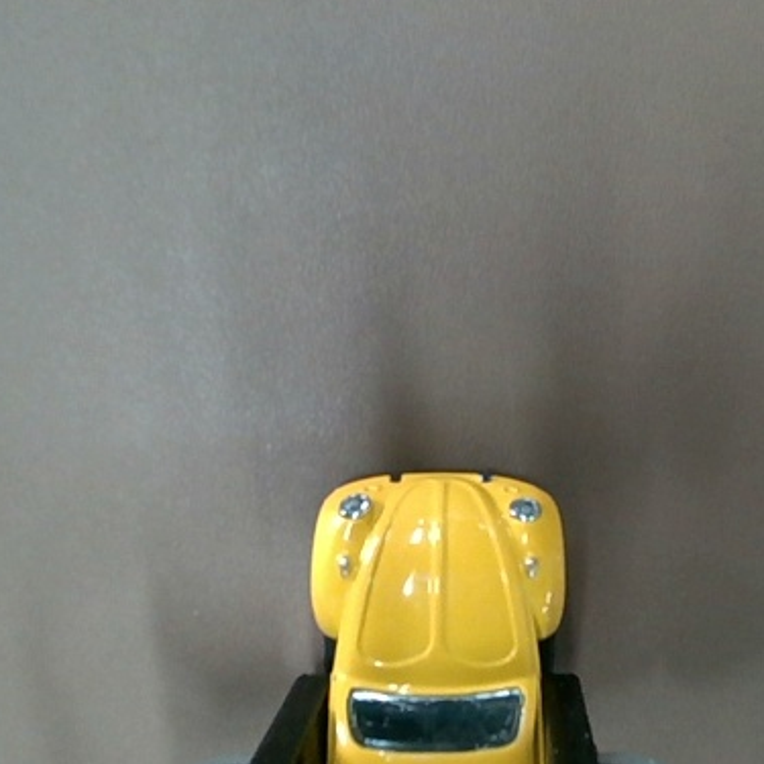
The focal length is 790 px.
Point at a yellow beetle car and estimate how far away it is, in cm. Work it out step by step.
Location: (434, 567)
Opposite edges: (331, 685), (538, 685)
Apparent size = 538 - 331 = 207 px
Actual size ~ 3.6 cm
Depth = focal length * actual size / apparent size = 790 * 3.6 / 207 = 13.7 cm
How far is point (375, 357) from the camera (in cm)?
15.8
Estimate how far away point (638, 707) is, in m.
0.17
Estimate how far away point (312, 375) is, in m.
0.16
